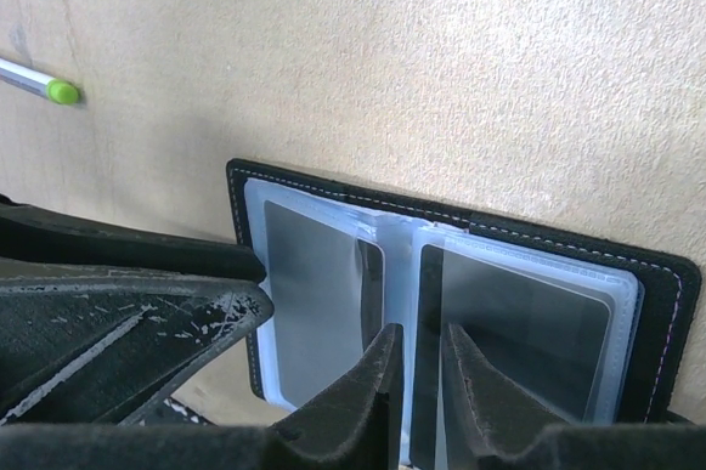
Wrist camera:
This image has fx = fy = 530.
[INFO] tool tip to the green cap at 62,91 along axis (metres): 0.123
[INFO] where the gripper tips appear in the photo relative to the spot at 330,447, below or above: above
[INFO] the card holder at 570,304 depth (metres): 0.132
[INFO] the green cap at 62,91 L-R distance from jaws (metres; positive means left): 0.156
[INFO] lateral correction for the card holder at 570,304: right
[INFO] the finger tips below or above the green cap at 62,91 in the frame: below
